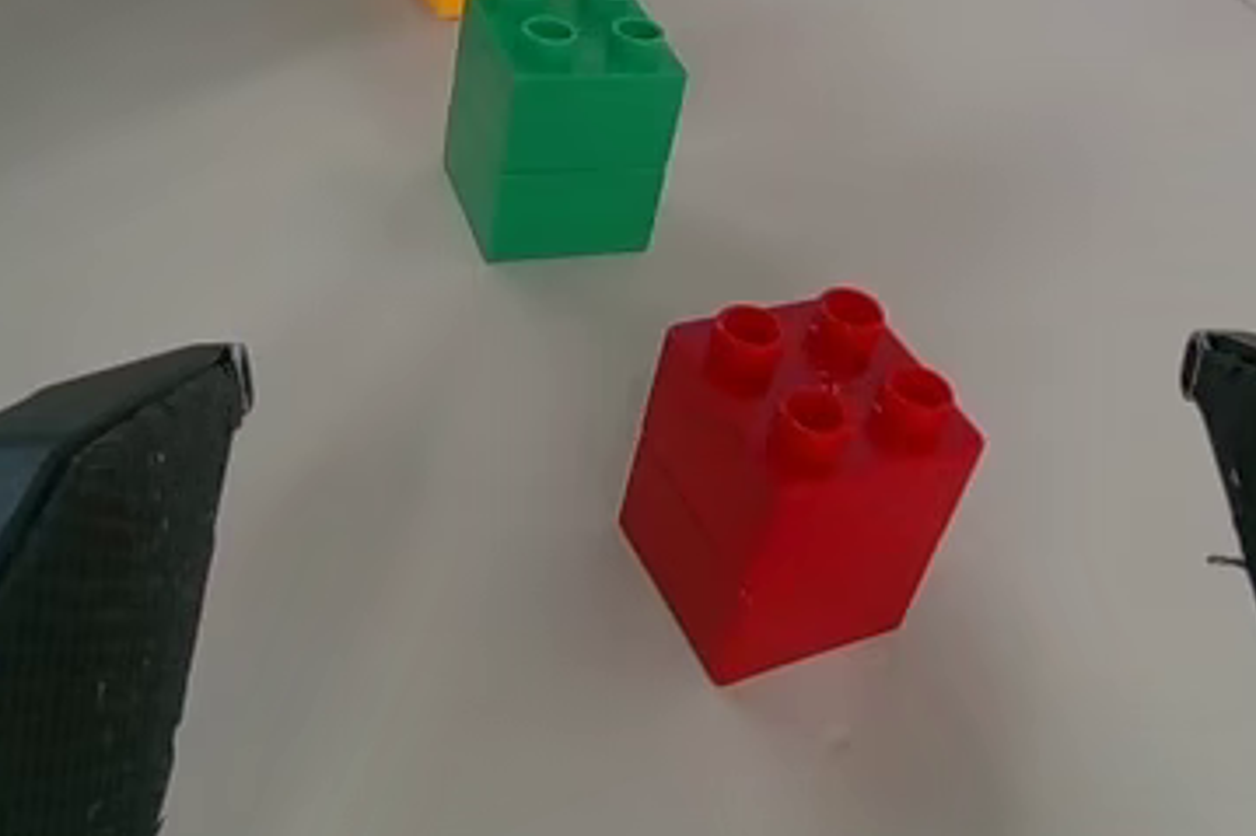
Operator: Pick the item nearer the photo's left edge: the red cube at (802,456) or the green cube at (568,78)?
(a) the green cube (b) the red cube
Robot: a
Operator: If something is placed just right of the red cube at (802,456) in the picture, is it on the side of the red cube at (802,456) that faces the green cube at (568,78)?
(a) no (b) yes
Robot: a
